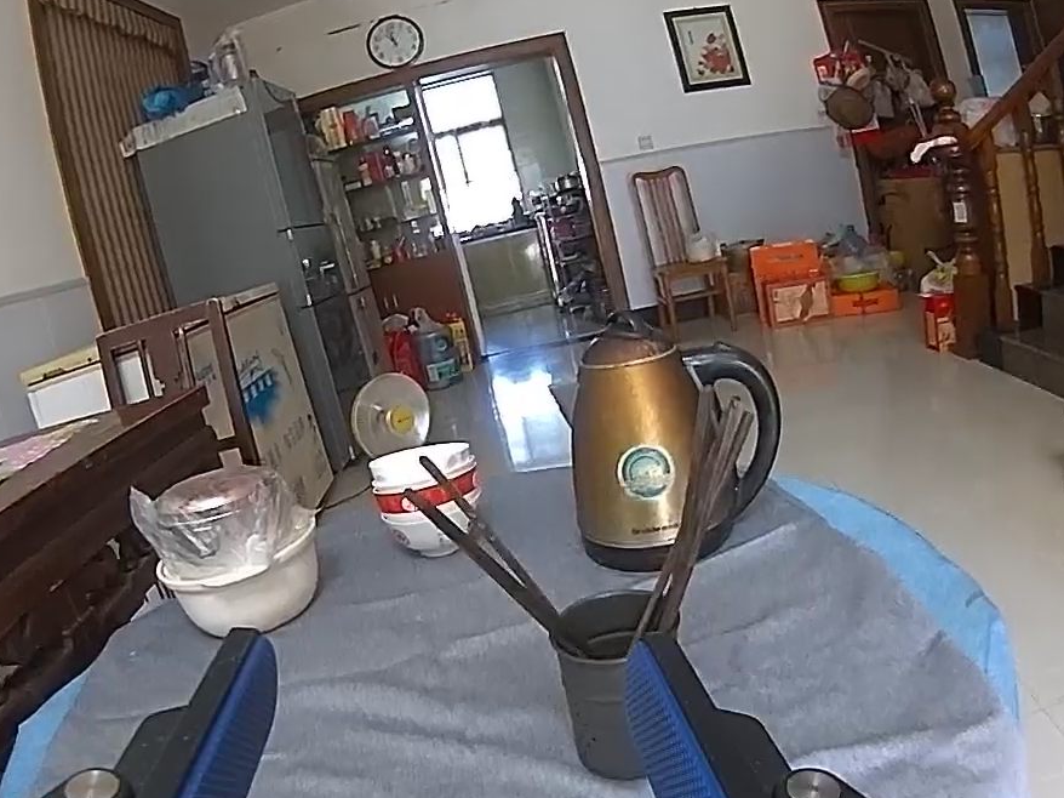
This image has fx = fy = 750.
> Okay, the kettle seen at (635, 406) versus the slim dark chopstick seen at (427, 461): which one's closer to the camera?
The kettle.
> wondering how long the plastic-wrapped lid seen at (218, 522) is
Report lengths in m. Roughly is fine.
0.16 m.
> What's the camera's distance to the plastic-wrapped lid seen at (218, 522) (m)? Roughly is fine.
0.71 m.
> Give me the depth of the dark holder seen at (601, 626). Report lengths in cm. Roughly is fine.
47 cm.
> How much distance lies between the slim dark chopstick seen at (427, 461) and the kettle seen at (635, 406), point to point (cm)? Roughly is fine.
25 cm.
